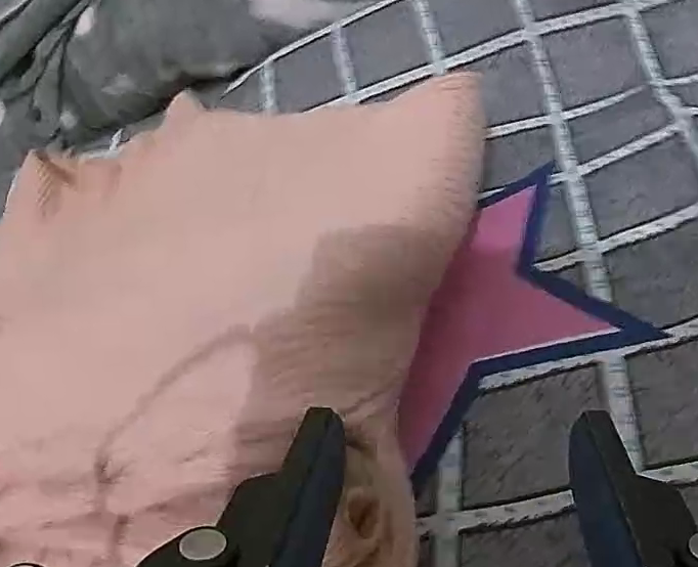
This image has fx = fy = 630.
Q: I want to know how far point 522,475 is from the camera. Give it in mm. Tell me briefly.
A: Close to 134 mm.
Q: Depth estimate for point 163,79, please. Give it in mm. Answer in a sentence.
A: The depth is 344 mm.
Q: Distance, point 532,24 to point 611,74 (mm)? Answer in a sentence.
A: That's roughly 39 mm.
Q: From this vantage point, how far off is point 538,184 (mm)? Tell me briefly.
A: 202 mm.
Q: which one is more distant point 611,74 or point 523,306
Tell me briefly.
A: Farther: point 611,74
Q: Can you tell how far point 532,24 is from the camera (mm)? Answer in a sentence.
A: Its depth is about 232 mm.
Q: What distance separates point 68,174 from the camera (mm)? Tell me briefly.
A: 340 mm, roughly.
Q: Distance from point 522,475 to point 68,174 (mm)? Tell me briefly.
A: Roughly 309 mm.
